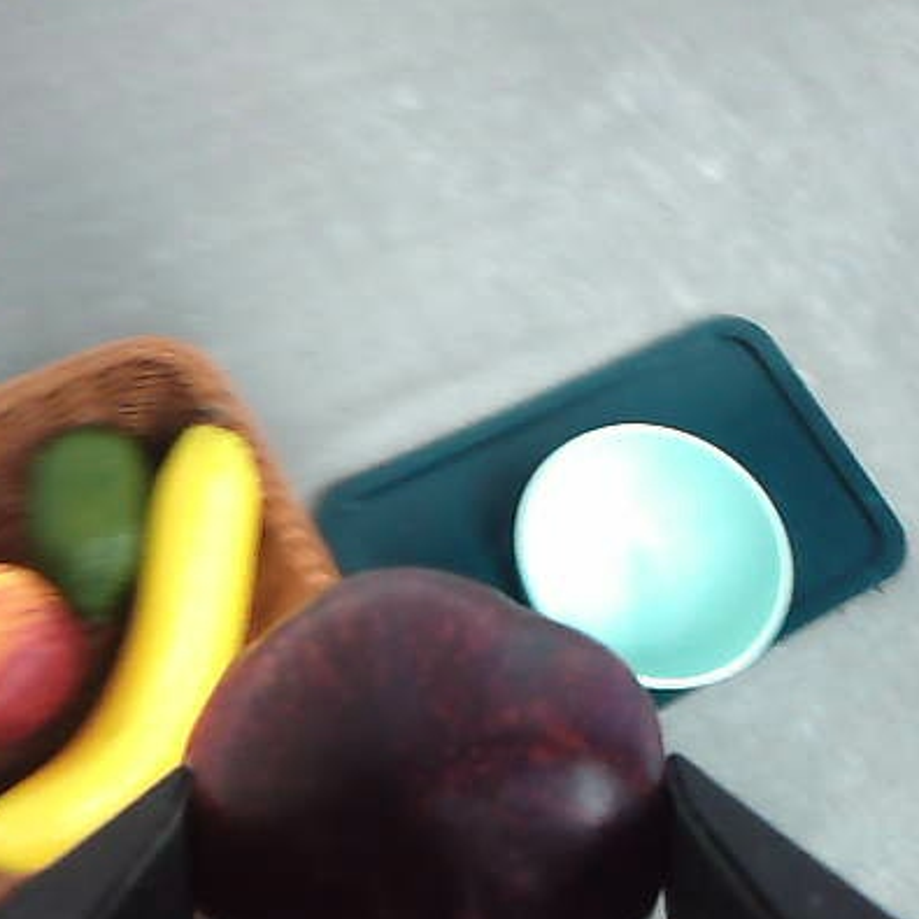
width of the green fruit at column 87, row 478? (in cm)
4.4
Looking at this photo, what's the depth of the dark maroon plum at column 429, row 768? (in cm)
10.3
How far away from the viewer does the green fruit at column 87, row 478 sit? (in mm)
428
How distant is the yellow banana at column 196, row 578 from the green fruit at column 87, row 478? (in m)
0.062
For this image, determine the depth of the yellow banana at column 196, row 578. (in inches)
16.4
